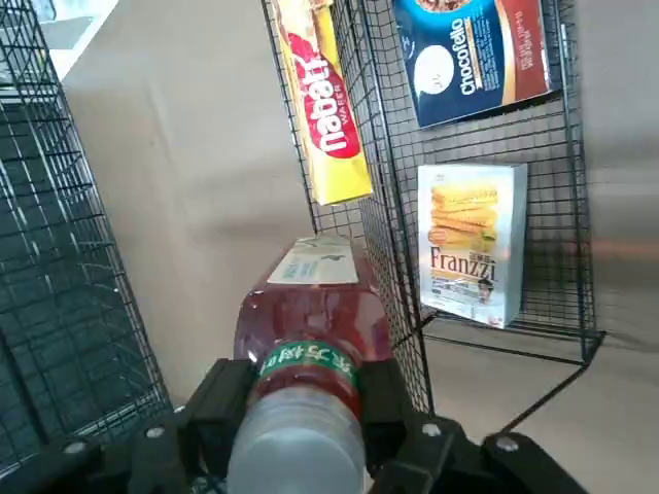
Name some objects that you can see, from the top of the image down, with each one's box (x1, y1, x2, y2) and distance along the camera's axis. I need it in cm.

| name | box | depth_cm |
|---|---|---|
| yellow snack package | [273, 0, 373, 205] | 25.2 |
| blue cereal box | [393, 0, 559, 127] | 33.0 |
| white Franzzi biscuit box | [418, 164, 527, 328] | 38.0 |

